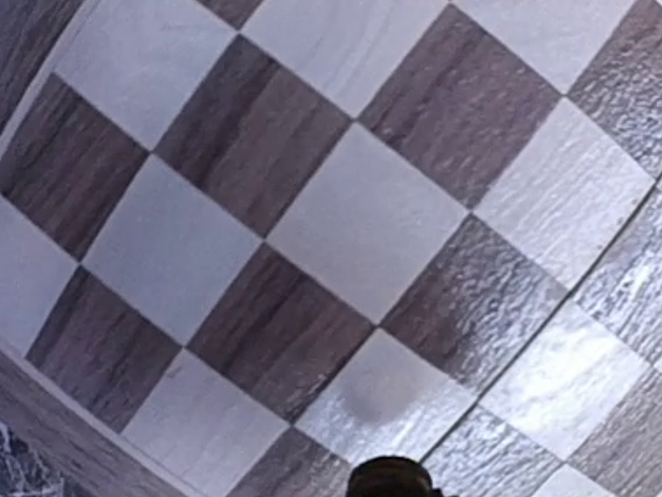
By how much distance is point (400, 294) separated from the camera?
0.123 m

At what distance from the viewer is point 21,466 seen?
17.5 centimetres

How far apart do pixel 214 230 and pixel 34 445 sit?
0.256ft

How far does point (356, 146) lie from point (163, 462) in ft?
0.287

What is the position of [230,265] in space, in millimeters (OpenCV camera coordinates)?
(-21, 4, 124)

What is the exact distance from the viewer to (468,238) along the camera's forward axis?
0.393 ft

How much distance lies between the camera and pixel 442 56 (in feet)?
0.369

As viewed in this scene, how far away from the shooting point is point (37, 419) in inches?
5.36

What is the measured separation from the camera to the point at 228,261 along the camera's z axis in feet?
0.407

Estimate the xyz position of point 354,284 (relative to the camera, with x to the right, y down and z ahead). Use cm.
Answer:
(0.5, 0.7, 12.3)

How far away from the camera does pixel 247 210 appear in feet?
0.399

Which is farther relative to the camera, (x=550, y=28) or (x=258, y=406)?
(x=258, y=406)

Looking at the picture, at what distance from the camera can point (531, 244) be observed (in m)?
0.119

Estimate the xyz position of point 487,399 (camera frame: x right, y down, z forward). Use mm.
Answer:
(34, 34, 127)

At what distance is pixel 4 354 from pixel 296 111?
93 millimetres

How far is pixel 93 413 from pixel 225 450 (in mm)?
33

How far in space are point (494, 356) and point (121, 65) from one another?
10.0 cm

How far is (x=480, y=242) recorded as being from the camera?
0.120 m

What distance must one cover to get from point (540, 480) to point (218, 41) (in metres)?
0.122
